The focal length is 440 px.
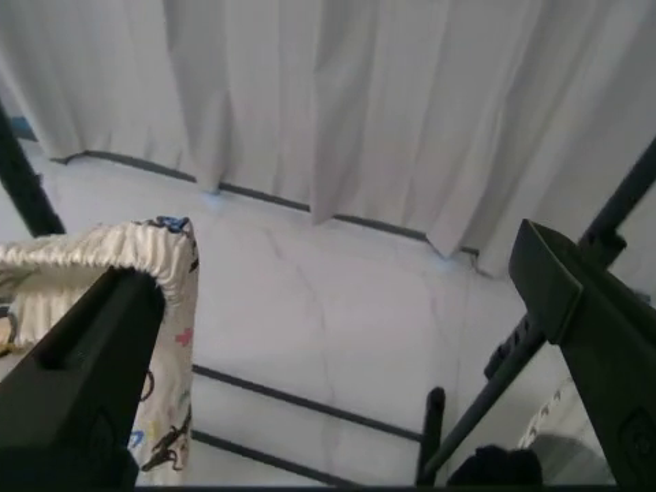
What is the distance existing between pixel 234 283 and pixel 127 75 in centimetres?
70.2

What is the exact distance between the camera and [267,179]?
142.5 cm

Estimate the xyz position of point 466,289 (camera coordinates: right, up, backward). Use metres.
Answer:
(0.394, -0.122, -1.284)

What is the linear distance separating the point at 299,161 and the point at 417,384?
0.715 metres

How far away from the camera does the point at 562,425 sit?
28.01 inches

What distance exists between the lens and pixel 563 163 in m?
1.040

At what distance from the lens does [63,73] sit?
1.334 m

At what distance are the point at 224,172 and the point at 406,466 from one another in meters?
0.988

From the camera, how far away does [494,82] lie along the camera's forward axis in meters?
1.028

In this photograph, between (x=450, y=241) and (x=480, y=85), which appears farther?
(x=450, y=241)

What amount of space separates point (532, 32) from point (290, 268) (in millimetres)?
814

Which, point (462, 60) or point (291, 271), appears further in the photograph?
point (291, 271)

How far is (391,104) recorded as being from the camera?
1.152 m

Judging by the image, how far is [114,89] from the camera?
136.1cm

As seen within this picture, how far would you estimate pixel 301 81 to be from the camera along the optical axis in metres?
1.167

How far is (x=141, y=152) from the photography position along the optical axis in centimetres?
149.3

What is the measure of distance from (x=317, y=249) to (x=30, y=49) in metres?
1.022

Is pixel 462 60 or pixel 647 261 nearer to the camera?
pixel 462 60

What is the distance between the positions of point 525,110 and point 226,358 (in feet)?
2.993

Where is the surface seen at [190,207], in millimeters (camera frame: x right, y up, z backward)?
(-438, 124, -1403)

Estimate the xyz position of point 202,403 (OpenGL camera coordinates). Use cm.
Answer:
(-28.5, -35.9, -100.2)
